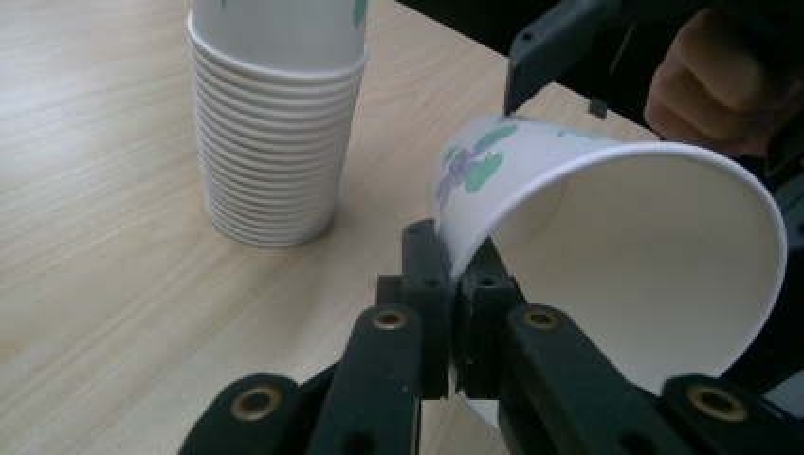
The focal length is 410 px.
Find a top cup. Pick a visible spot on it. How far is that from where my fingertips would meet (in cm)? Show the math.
Where the fingertips would meet: pixel (439, 251), depth ≈ 11.2 cm
Top cup: pixel (283, 35), depth ≈ 14.1 cm
Forward = object depth − fingertip depth = 14.1 − 11.2 = 2.9 cm
Right of the fingertips ≈ -5.1 cm
Down from the fingertips ≈ -7.3 cm
Distance = √(forward² + right² + down²) = √(2.9² + (-5.1)² + (-7.3)²) = 9.4 cm
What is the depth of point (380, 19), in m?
0.484
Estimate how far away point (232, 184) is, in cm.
18.8
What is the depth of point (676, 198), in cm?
9.7
